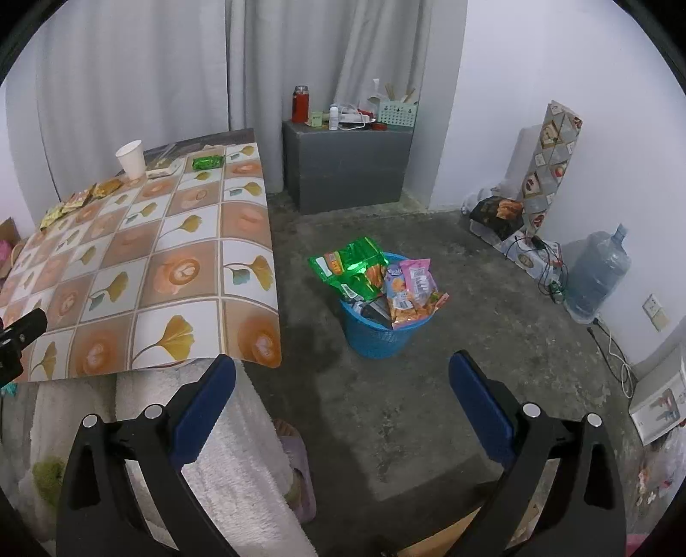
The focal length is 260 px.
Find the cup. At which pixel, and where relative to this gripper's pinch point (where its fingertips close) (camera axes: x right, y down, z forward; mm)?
(131, 159), offset (-489, -326, 291)

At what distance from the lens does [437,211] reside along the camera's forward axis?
1348 mm

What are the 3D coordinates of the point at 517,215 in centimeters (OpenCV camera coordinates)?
(82.8, -31.5, 100.3)

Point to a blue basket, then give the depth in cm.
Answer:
[377,332], 59.3 cm

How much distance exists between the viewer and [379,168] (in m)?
1.175

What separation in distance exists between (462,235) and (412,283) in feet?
2.496

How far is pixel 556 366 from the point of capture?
0.702m

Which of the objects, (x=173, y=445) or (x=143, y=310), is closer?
(x=173, y=445)

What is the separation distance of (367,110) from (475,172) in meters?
0.679

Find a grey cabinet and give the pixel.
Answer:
(347,167)

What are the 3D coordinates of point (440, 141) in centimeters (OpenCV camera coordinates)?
(48.9, -68.7, 108.1)

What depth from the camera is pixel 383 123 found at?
106.9 centimetres

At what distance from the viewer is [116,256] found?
0.898 feet

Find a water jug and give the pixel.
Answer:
[596,274]

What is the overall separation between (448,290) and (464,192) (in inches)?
28.96

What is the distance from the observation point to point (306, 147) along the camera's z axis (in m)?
0.975

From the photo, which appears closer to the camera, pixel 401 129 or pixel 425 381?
pixel 425 381

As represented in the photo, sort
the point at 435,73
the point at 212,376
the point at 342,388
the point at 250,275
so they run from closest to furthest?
the point at 212,376, the point at 250,275, the point at 342,388, the point at 435,73

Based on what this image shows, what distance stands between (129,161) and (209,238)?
1.360 feet

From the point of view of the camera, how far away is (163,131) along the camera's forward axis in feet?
2.927

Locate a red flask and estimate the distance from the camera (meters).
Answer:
(300,104), 1.025 meters

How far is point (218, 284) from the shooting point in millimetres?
255
